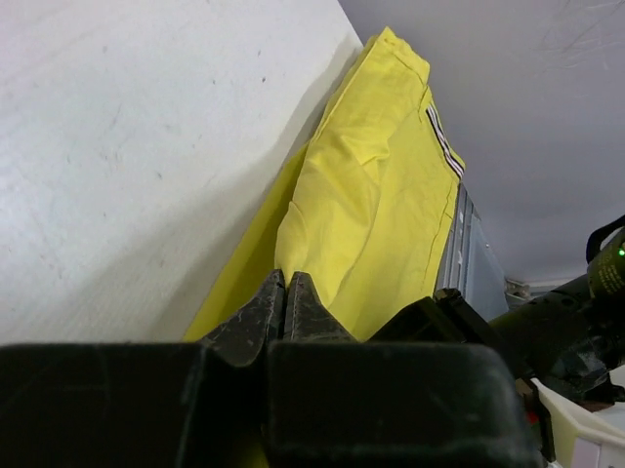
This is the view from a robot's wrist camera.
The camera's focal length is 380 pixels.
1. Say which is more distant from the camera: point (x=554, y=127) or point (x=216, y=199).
Point (x=554, y=127)
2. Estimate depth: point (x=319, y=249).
24.8 centimetres
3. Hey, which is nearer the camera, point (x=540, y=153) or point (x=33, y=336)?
Point (x=33, y=336)
